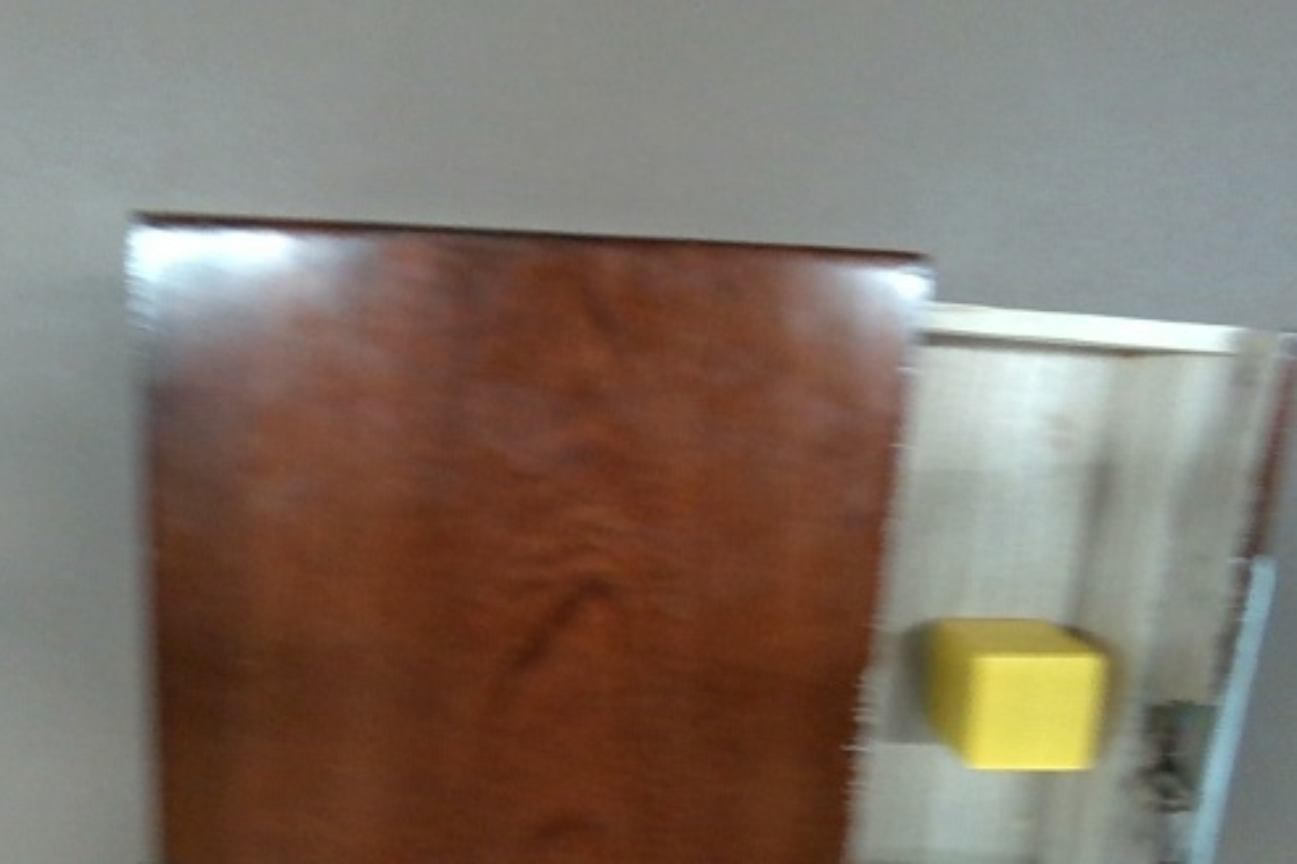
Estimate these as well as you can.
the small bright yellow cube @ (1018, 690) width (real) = 3 inches
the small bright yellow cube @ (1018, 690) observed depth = 16 inches
